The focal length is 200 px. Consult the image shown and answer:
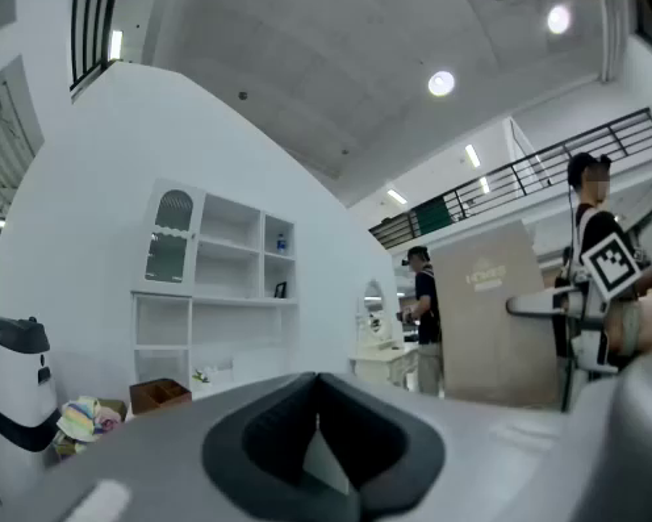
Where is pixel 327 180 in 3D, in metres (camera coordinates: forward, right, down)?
(5.692, 0.074, -2.377)

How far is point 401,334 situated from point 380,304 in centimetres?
60.2

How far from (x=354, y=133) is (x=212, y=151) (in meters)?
4.27

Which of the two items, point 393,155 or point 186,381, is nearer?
point 186,381

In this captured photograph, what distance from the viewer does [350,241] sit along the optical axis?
8.306 ft

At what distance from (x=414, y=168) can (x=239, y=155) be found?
4851mm

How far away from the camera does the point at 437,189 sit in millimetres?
4867

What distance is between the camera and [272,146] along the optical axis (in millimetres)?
2112

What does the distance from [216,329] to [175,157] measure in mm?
1379

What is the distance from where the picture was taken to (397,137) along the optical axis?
15.240 feet

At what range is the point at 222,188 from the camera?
4.869 ft

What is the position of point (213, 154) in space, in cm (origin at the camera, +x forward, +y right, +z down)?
(150.8, -98.1, -96.7)

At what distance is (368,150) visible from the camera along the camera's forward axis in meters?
5.24

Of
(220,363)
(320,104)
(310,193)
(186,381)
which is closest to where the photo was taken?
(186,381)

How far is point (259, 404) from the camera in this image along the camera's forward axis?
6.6 centimetres

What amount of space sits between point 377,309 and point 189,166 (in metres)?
2.57

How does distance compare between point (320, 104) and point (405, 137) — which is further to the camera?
point (405, 137)

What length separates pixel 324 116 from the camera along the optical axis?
13.525 ft

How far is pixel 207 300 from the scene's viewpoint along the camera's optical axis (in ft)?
3.39

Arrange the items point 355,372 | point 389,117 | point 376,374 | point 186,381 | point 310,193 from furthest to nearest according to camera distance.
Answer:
1. point 389,117
2. point 310,193
3. point 355,372
4. point 376,374
5. point 186,381

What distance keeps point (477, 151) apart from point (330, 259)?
5.08 m

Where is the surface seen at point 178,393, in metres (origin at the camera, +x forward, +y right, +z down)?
(0.653, -0.670, 0.602)
